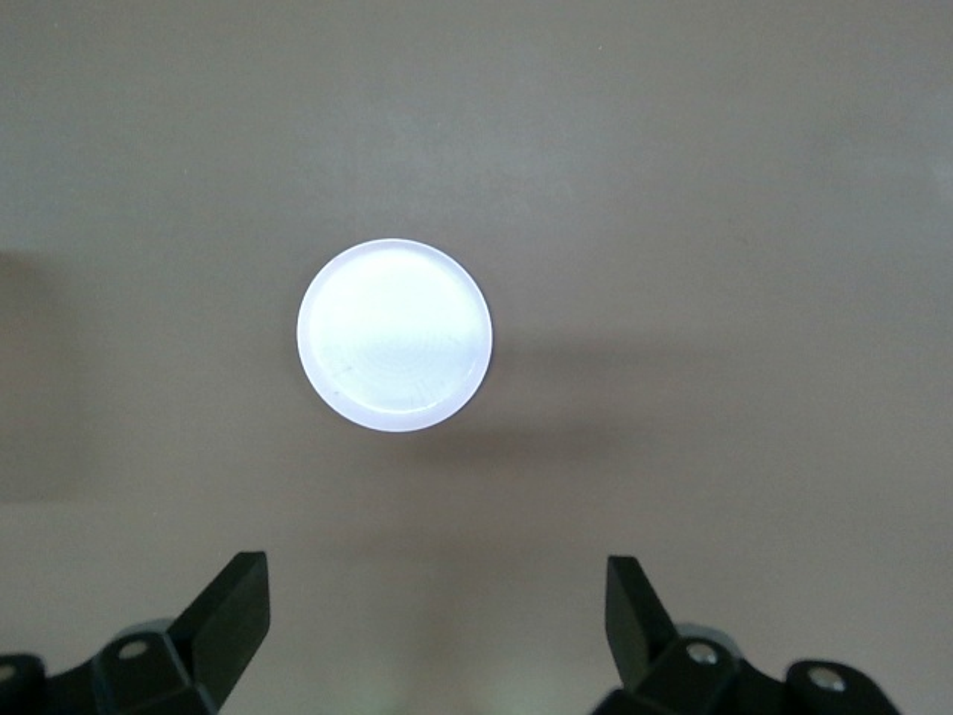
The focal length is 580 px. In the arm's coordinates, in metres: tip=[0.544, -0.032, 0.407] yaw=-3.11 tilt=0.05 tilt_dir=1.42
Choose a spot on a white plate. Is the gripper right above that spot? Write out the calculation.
White plate: pixel (395, 335)
Where the gripper would land: (468, 354)
Offset right in the picture ≈ -0.069 m
Offset up in the picture ≈ 0.018 m
Picture right, in the arm's axes = (cos(yaw), sin(yaw)) = (cos(-3.11), sin(-3.11)) = (-1.000, -0.032)
Picture up, in the arm's axes = (-sin(yaw), cos(yaw)) = (0.032, -1.000)
Move = offset right · picture right + offset up · picture up = -0.069 · (-1.000, -0.032) + 0.018 · (0.032, -1.000) = (0.070, -0.016) m
New position = tip + move = (0.544, -0.032) + (0.070, -0.016) = (0.614, -0.048) m
Distance to move = √(0.070² + (-0.016)²) = 0.072 m
Lined up (within 0.02 m)? 0.072 ≥ 0.02, so no
